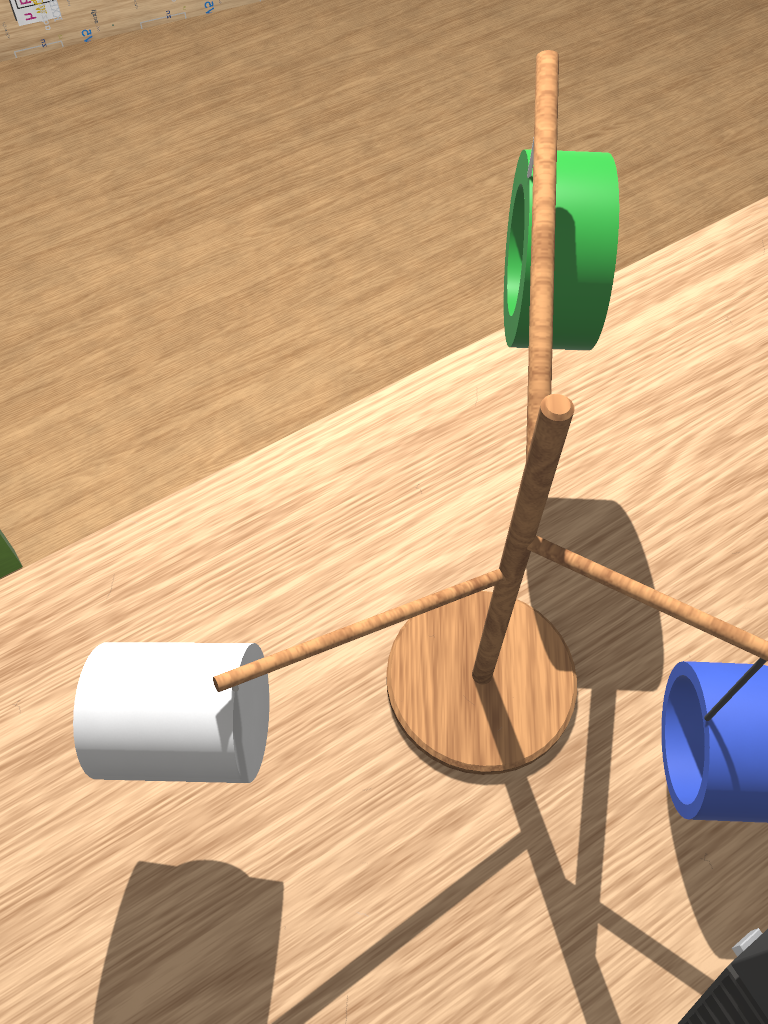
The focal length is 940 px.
From the viewpoint of this photo, the mug at [170, 713] is 46.2 cm away.
In camera coordinates, pixel [242, 20] has a depth of 231.2 cm.
The z-distance from the camera to pixel [613, 36] is 229.7 cm.
Relative to the camera, pixel [395, 898] sits at a depth of 59.6 cm.
Of pixel [155, 389] and pixel [115, 732], the one with the larger depth is pixel [155, 389].
